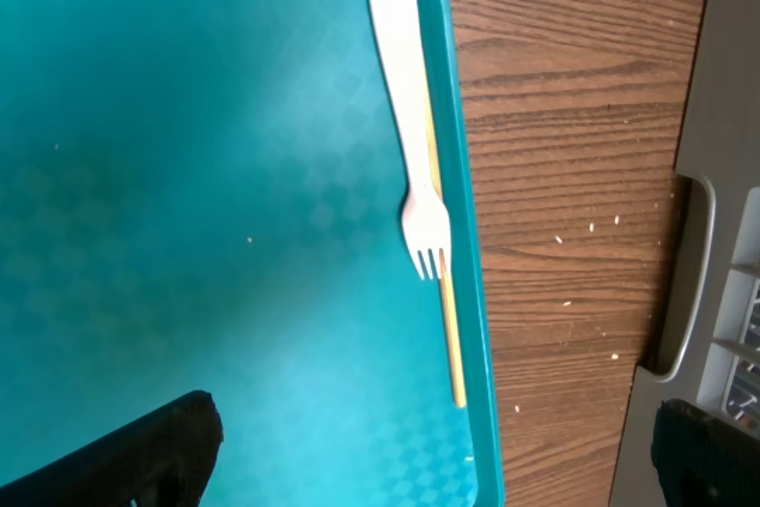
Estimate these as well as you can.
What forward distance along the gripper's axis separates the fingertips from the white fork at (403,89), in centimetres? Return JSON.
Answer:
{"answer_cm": 16.9}
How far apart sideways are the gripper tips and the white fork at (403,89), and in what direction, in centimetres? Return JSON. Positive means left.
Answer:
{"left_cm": 1.7}
